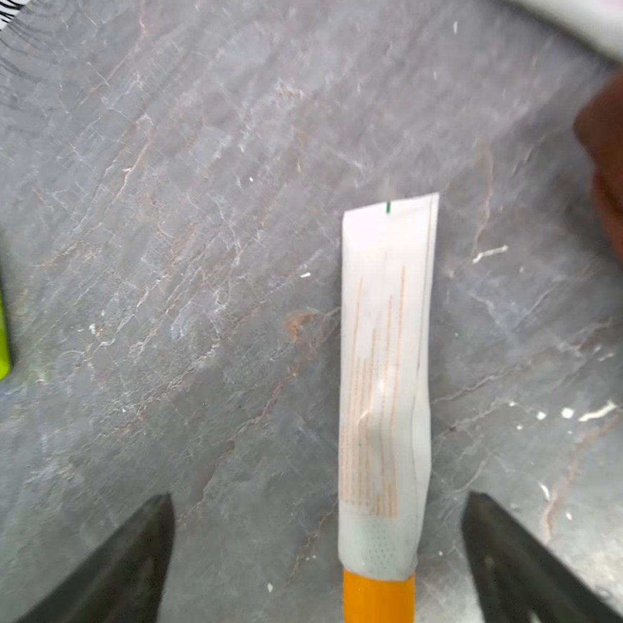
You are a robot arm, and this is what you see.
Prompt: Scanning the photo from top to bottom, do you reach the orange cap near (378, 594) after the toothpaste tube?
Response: Yes

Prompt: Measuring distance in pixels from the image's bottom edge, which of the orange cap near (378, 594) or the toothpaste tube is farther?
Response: The toothpaste tube

